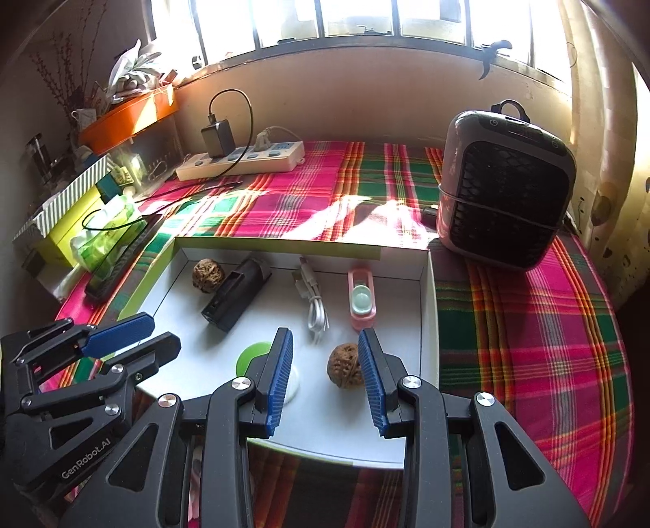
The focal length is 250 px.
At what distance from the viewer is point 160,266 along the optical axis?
0.21m

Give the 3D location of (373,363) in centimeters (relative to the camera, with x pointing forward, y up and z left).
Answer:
(9.1, -3.5, -1.9)

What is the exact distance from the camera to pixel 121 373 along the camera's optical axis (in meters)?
0.08

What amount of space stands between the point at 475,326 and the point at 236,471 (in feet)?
0.60

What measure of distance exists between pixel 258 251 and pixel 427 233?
6.46 inches

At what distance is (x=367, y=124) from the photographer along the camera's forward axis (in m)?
0.42

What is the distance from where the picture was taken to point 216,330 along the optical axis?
18.7 centimetres

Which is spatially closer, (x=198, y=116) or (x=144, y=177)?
(x=144, y=177)

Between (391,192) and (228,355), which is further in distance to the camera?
(391,192)

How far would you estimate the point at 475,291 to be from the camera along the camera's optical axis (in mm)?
185

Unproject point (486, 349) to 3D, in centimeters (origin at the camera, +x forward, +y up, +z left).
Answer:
(15.1, -5.8, -12.2)

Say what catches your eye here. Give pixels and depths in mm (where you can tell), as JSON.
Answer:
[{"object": "white tray", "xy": [430, 292], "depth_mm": 155}, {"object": "white cable", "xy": [313, 303]}, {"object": "green-topped white knob", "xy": [246, 356]}, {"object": "walnut", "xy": [208, 275], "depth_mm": 196}, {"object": "pink clip", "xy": [361, 299], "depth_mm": 167}, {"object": "charger", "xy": [218, 139], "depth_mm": 365}]

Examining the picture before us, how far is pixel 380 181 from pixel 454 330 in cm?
22.6

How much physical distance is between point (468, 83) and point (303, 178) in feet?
1.19

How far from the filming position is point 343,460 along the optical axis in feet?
0.37

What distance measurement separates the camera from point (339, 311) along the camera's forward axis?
188mm

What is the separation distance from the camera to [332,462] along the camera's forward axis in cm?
11.0

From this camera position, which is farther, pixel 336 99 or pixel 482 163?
pixel 336 99
